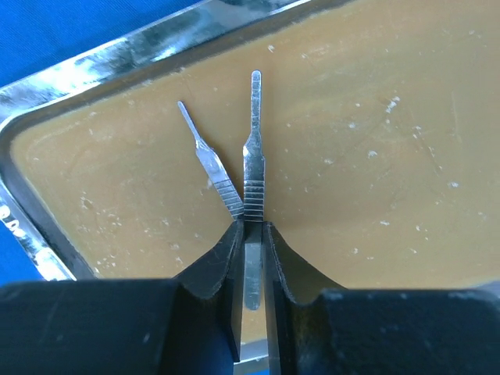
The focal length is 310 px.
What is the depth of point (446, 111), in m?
0.13
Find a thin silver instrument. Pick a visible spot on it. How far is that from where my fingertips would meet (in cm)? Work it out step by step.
Where the fingertips would meet: at (253, 229), depth ≈ 14.9 cm
Thin silver instrument: at (211, 162), depth ≈ 13.7 cm
Forward = object depth − fingertip depth = 13.7 − 14.9 = -1.2 cm
Right of the fingertips ≈ -1.9 cm
Down from the fingertips ≈ -3.1 cm
Total distance = √(forward² + right² + down²) = √((-1.2)² + (-1.9)² + (-3.1)²) = 3.8 cm
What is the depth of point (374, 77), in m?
0.12
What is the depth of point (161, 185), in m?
0.14
